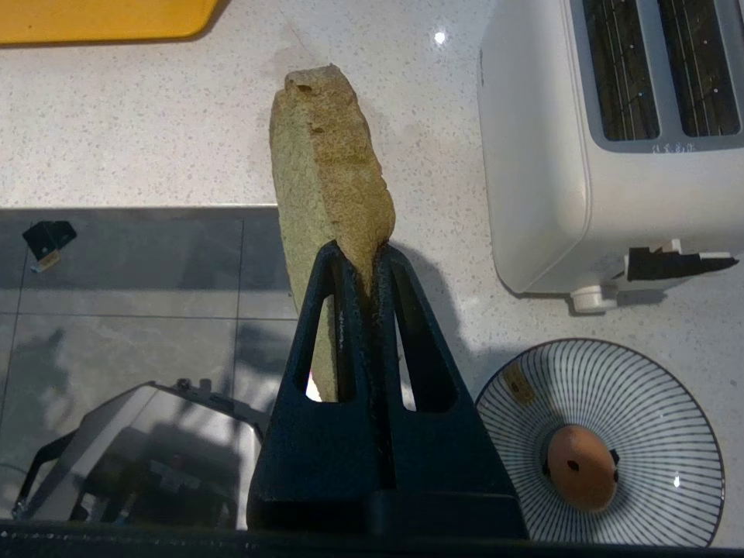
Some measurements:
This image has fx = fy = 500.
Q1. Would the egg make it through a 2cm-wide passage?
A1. no

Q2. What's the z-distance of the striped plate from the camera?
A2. about 39.0cm

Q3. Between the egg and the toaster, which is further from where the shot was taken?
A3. the egg

